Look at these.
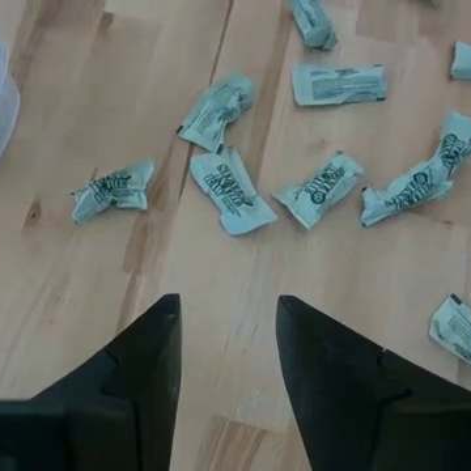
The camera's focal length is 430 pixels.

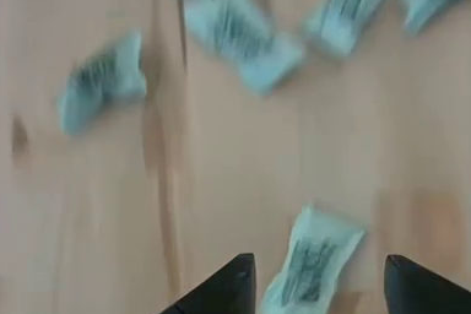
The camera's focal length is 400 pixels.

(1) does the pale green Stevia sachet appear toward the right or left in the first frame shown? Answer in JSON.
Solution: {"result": "right"}
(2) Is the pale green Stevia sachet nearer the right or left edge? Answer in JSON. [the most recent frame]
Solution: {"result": "right"}
